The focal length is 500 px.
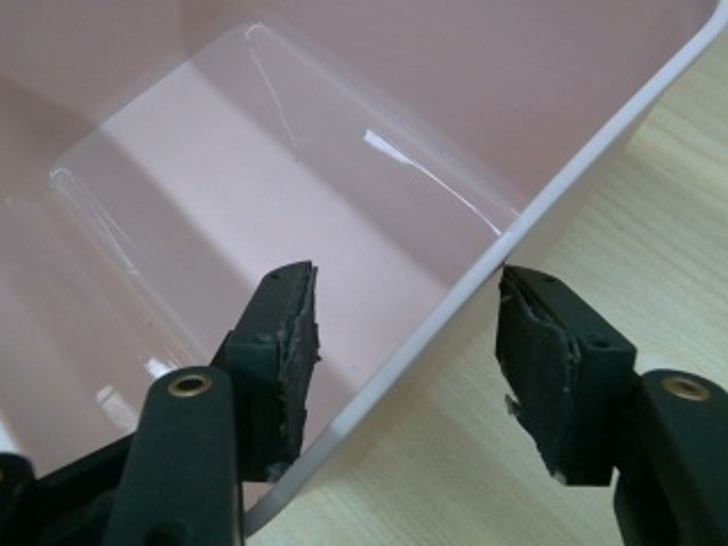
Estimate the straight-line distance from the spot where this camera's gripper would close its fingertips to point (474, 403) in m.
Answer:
0.097

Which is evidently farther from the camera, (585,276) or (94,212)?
(94,212)

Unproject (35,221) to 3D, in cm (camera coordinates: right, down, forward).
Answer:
(-15.4, -2.4, 23.1)

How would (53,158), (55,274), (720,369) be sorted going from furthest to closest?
(53,158) → (55,274) → (720,369)

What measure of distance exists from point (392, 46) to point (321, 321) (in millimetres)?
126

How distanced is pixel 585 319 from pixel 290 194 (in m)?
0.172

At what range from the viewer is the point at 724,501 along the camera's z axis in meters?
0.050

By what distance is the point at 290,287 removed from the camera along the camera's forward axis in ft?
0.299

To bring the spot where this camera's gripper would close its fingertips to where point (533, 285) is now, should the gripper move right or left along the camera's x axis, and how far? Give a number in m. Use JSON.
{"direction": "right", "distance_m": 0.023}

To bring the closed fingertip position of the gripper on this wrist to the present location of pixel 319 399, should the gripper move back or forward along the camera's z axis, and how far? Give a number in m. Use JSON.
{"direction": "forward", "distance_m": 0.082}

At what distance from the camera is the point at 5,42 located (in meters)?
0.200

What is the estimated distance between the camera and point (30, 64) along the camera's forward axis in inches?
8.39

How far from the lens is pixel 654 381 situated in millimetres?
68

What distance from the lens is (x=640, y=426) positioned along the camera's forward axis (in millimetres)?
65

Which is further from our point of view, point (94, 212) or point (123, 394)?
point (94, 212)

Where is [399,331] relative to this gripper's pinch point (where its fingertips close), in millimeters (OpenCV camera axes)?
(6, 17, 90)

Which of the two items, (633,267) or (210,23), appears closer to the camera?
(633,267)

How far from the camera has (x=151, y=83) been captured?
0.847ft

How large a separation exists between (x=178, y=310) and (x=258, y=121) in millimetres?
101

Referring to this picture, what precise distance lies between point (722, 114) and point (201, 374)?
0.864 ft

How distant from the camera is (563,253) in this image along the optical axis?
211 mm

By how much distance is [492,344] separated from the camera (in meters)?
0.199

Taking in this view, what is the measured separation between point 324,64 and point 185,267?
0.126 meters

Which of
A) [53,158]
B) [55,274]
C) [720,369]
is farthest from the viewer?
[53,158]

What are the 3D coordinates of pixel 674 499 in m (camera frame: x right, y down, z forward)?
(0.035, 0.025, 0.055)

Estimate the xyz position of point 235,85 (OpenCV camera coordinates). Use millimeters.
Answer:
(-67, -97, 255)

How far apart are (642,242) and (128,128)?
25.0 cm
